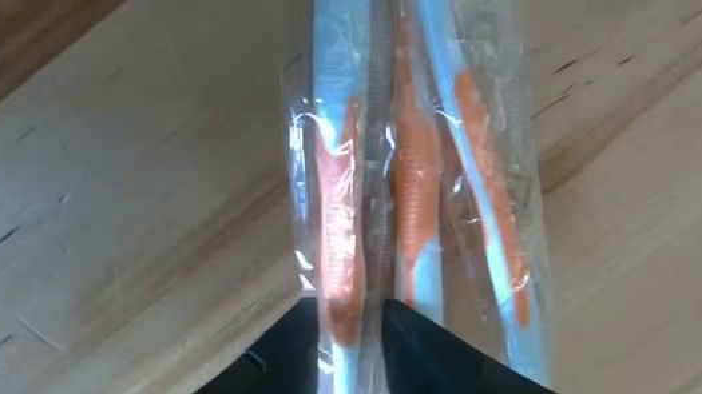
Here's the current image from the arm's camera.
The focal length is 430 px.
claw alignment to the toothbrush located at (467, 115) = Right: 3 centimetres, then up: 5 centimetres
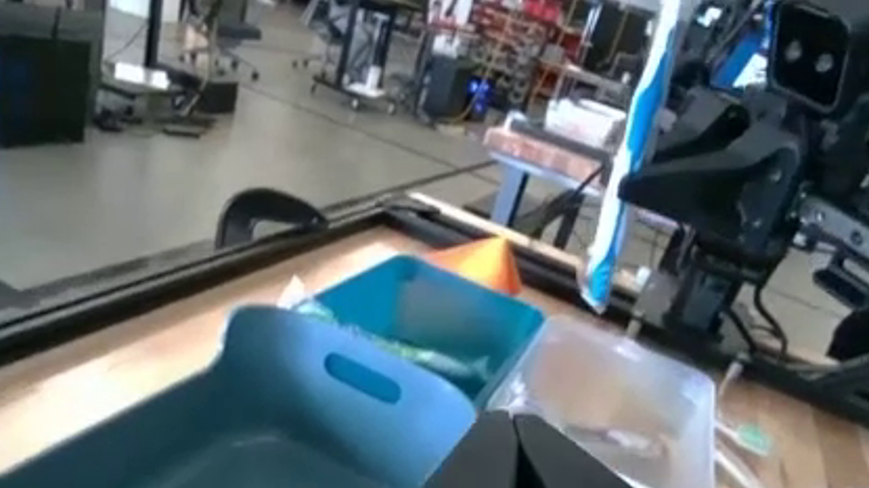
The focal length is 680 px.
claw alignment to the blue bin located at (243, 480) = Left: 12 centimetres, then down: 14 centimetres
